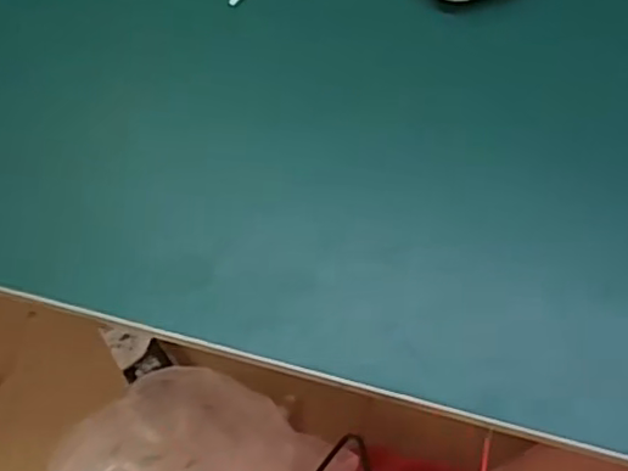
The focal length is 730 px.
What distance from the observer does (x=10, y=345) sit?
1.030 metres

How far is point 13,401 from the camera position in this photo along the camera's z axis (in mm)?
1025

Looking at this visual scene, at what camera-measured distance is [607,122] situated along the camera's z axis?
307mm

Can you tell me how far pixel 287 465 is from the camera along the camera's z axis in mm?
705

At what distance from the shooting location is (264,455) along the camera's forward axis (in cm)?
71.2

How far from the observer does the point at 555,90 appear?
1.014 ft

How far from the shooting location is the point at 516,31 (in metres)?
0.306
